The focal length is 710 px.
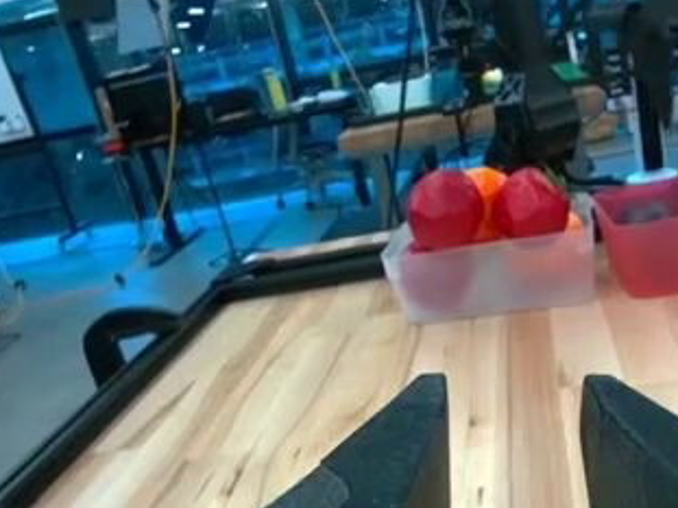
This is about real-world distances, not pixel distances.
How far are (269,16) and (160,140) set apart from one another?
84.7cm

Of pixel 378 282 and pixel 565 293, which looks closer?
pixel 565 293

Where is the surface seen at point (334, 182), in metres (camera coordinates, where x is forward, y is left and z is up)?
(3.871, 0.008, 0.383)

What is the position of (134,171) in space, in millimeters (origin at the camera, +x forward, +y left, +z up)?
(4030, 1076, 439)

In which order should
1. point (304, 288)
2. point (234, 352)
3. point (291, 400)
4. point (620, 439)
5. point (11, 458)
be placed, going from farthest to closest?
point (11, 458) > point (304, 288) > point (234, 352) > point (291, 400) > point (620, 439)

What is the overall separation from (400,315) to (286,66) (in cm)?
334.8

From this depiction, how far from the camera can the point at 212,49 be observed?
3.858m

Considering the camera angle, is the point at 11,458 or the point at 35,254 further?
the point at 35,254

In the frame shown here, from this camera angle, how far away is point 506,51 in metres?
0.681

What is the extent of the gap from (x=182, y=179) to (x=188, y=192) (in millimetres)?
76

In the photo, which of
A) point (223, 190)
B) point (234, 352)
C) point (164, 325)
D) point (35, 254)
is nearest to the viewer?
point (234, 352)

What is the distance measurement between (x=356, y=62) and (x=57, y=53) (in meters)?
1.569

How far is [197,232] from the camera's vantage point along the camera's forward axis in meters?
4.108

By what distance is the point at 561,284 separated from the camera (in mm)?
571

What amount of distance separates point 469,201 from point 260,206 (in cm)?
342.2

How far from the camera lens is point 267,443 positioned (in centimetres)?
49.3

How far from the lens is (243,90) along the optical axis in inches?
146.34

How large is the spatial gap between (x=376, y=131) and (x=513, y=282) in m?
1.410

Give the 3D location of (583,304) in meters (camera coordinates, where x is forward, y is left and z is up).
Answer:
(0.571, -0.206, -0.042)

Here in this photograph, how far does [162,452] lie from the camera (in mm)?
523

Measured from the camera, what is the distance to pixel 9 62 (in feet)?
13.224

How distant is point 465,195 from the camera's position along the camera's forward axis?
1.897 feet

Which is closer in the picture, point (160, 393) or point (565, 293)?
point (565, 293)
